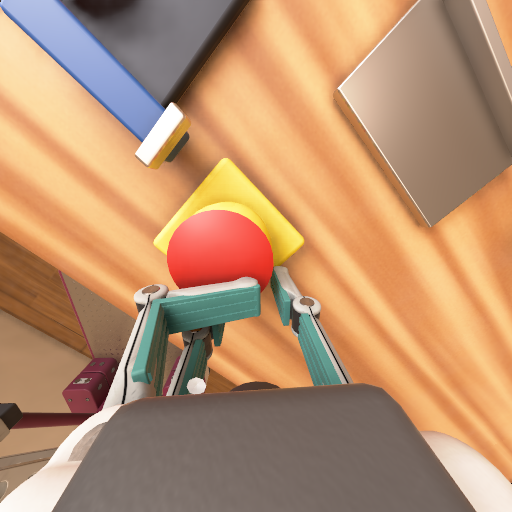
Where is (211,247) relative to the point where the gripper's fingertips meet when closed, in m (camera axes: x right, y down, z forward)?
(-0.018, -0.028, -0.038)

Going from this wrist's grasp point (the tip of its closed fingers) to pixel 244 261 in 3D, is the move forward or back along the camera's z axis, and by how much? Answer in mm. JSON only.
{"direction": "back", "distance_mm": 34}

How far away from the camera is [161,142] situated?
0.098 meters

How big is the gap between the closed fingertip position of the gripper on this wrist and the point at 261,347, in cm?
11.7

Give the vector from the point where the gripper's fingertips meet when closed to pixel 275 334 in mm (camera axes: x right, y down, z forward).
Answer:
(27, 66, 76)

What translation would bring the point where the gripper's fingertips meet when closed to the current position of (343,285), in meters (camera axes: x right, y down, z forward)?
(0.096, 0.007, 0.057)

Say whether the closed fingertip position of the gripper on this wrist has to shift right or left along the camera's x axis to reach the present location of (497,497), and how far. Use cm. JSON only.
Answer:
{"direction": "right", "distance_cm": 3.9}

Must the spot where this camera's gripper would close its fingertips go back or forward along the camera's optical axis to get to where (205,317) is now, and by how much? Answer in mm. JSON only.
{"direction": "back", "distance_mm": 43}

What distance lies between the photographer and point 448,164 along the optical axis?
14.3 centimetres

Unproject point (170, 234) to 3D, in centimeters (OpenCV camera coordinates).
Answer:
(-6.6, -1.7, 14.0)

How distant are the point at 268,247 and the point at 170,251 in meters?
0.053

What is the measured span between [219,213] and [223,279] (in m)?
0.035

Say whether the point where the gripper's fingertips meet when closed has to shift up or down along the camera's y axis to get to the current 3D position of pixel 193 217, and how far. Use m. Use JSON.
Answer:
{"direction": "up", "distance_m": 0.044}

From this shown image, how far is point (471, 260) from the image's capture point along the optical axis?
18.2 cm

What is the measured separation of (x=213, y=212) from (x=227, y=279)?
0.036 m

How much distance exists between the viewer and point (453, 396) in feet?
0.824

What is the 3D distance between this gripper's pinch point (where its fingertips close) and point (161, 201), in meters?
0.107

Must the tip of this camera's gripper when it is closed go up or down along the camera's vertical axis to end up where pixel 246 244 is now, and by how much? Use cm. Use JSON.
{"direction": "up", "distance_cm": 3.0}

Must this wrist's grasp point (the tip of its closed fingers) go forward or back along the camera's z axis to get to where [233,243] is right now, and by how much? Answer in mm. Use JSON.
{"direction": "back", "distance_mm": 37}

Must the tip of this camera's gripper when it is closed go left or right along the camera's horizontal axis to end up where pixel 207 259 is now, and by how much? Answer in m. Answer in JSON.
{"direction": "left", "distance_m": 0.021}
